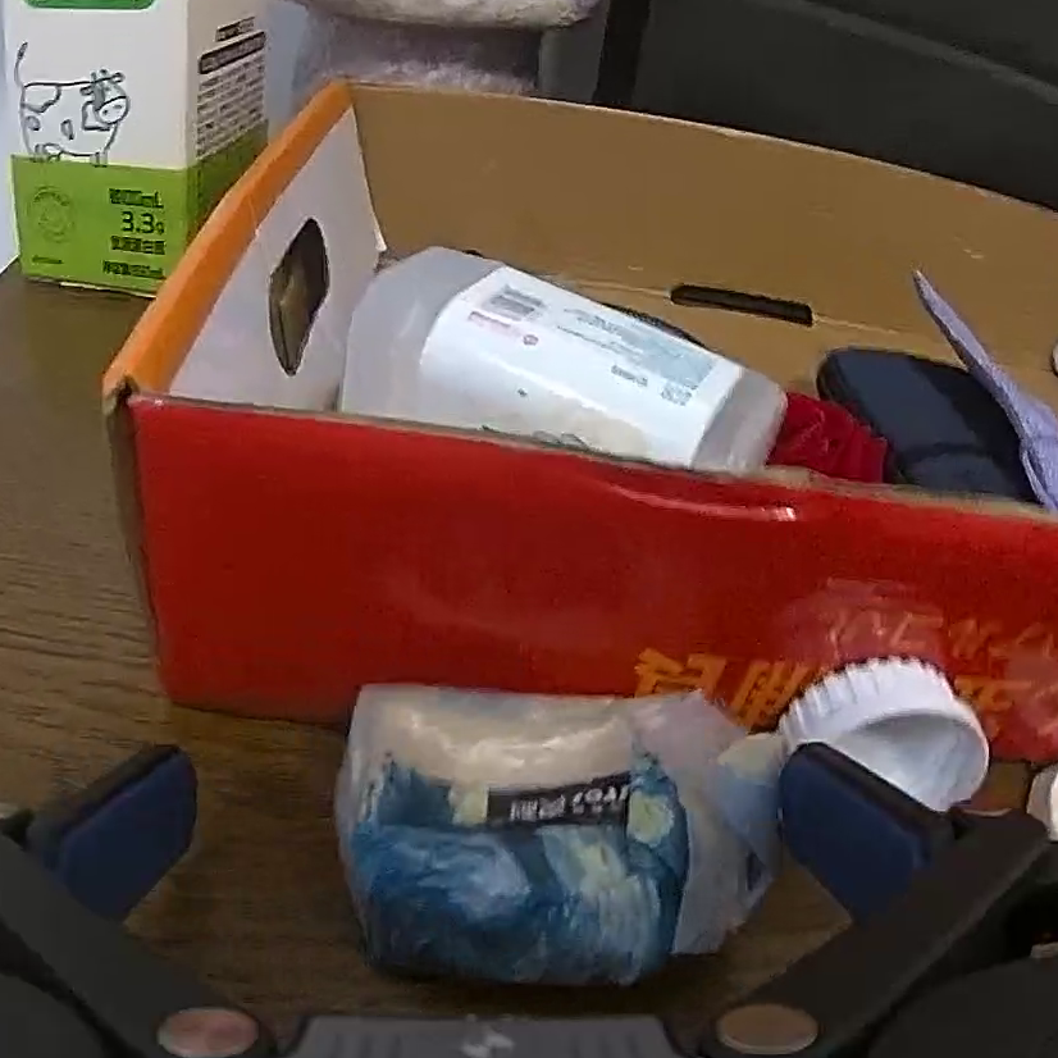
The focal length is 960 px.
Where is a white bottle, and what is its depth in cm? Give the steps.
Pixel: (460, 340)
Edges: (352, 323), (782, 393)
Span in the image = √((782 − 352)² + (393 − 323)²) = 436 px
Physical span ≈ 8.6 cm
Depth = focal length × physical span / span in the image = 960 × 8.6 / 436 = 18.9 cm
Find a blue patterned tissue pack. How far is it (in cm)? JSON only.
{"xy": [516, 837], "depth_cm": 14.0}
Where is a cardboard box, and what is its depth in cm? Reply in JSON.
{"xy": [310, 553], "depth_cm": 15.1}
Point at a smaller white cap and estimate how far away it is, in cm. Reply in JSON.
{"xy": [894, 715], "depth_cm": 15.3}
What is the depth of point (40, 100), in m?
0.270
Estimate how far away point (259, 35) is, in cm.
30.3
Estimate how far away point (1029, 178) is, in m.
0.334
